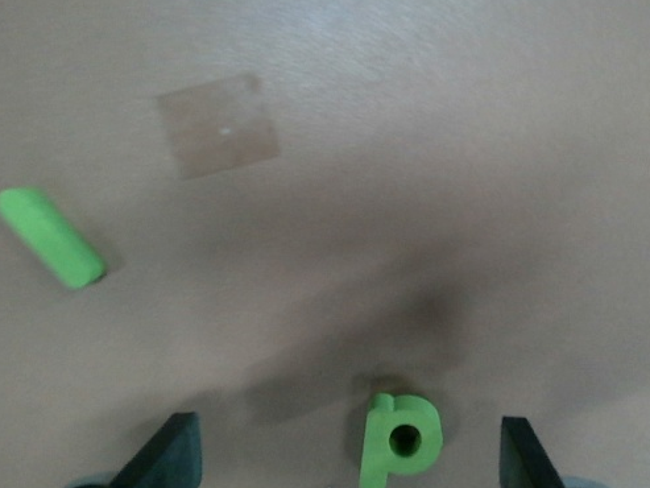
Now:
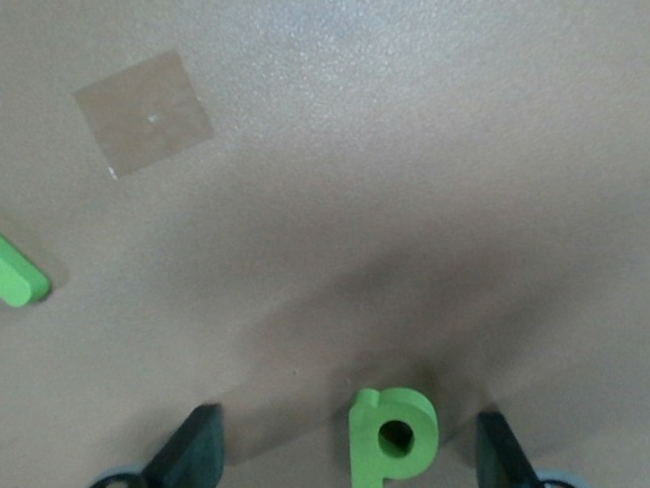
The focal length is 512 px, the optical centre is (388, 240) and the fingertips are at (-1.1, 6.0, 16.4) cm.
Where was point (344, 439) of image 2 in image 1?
[355, 435]
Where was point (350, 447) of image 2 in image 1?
[363, 445]
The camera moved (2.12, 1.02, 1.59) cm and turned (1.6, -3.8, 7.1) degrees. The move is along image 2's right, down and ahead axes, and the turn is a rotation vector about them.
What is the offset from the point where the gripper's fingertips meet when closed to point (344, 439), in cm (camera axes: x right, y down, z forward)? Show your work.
In image 1: (355, 435)
Lens distortion: small
Without the rotation = (355, 435) rotated by (-1.6, 3.8, -7.1) degrees = (414, 452)
Shift in x = 414 - 344 = 70 px
Pixels from centre = 414 - 388 = 26 px
Depth = (focal length × move right - pixels from centre × move ahead) / shift = (512 × 2.12 - 26 × 1.59) / 70 = (1085.44 - 41.34) / 70 = 1044.1 / 70 = 14.9 cm
Right of the camera = (x - centre x) × depth / focal length = (344 - 388) × 14.9 / 512 = -1.3 cm
Down from the camera = (y - centre y) × depth / focal length = (439 - 240) × 14.9 / 512 = 5.8 cm
From the fingertips = (right, down, depth) - fingertips = (-1.3, 5.8, 14.9) - (-1.1, 6.0, 16.4) = (-0.2, -0.2, -1.5) cm
Between the fingers? yes
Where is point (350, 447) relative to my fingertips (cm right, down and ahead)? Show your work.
In image 1: (363, 445)
Lens distortion: small
Without the rotation = (363, 445) rotated by (-1.6, 3.8, -7.1) degrees = (424, 461)
Shift in x = 424 - 350 = 74 px
Pixels from centre = 424 - 388 = 36 px
Depth = (focal length × move right - pixels from centre × move ahead) / shift = (512 × 2.12 - 36 × 1.59) / 74 = (1085.44 - 57.24) / 74 = 1028.2 / 74 = 13.9 cm
Right of the camera = (x - centre x) × depth / focal length = (350 - 388) × 13.9 / 512 = -1.0 cm
Down from the camera = (y - centre y) × depth / focal length = (447 - 240) × 13.9 / 512 = 5.6 cm
From the fingertips = (right, down, depth) - fingertips = (-1.0, 5.6, 13.9) - (-1.1, 6.0, 16.4) = (0.1, -0.4, -2.5) cm
Between the fingers? yes
